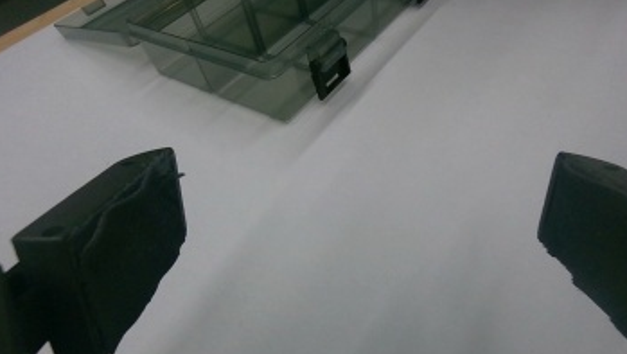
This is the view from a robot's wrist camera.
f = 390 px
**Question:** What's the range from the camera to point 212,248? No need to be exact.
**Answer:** about 18 centimetres

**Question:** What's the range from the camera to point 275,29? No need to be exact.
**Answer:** about 28 centimetres

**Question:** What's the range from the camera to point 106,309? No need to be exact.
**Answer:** about 7 centimetres

